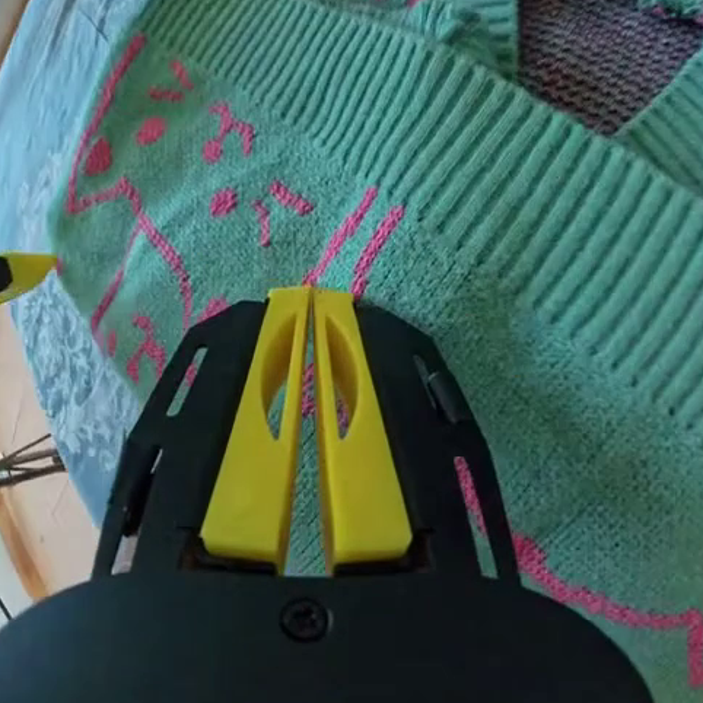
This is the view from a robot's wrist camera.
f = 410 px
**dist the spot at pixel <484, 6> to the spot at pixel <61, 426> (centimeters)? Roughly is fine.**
76 cm

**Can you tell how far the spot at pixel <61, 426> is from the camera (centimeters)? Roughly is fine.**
56 cm

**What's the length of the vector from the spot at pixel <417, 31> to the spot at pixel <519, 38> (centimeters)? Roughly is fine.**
7 cm

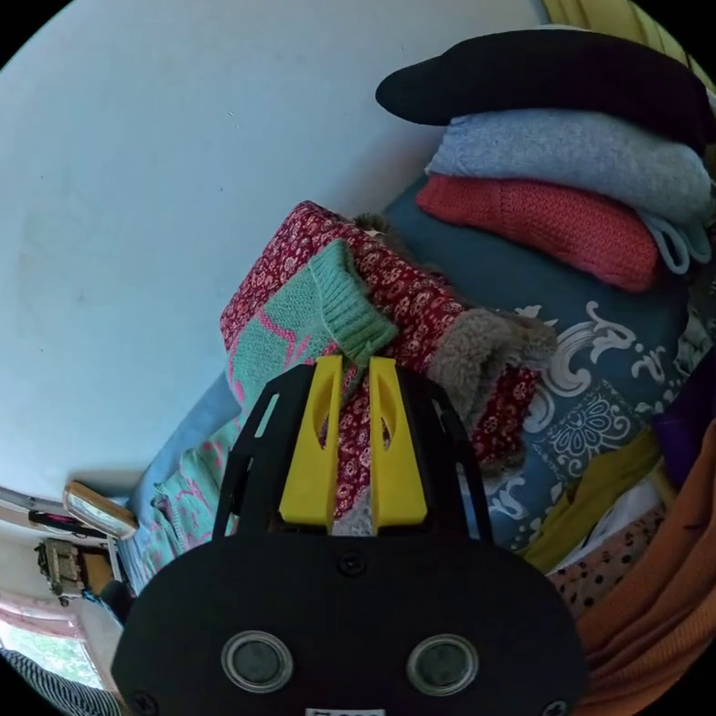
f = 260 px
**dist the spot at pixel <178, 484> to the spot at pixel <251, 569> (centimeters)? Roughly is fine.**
102 cm

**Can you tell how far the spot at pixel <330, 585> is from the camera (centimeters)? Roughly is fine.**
4 cm

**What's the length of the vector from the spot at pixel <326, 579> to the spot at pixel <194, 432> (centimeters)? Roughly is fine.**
99 cm

